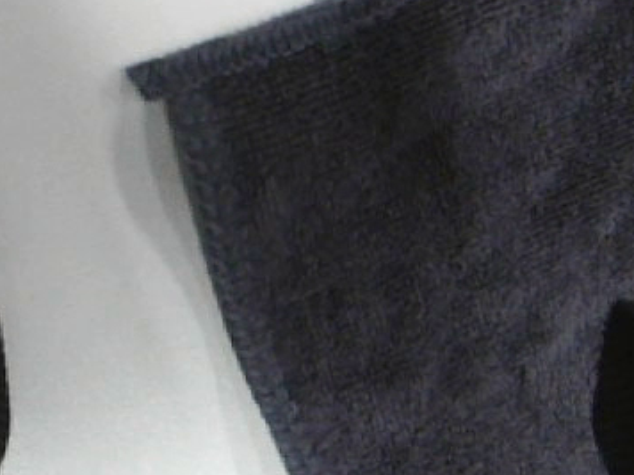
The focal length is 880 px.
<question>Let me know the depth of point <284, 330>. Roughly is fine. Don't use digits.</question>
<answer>Fifteen centimetres</answer>
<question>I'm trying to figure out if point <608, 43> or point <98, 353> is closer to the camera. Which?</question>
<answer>Point <98, 353></answer>
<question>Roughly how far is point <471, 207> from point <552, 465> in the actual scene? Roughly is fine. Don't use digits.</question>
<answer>Six centimetres</answer>
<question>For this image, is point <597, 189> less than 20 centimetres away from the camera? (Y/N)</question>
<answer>Y</answer>
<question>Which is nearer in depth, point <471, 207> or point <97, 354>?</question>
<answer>Point <97, 354></answer>
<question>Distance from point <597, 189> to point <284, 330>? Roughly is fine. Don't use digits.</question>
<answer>Seven centimetres</answer>
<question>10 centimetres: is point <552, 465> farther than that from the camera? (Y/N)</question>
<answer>Y</answer>
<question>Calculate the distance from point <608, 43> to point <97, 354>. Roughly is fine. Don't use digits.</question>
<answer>Eleven centimetres</answer>
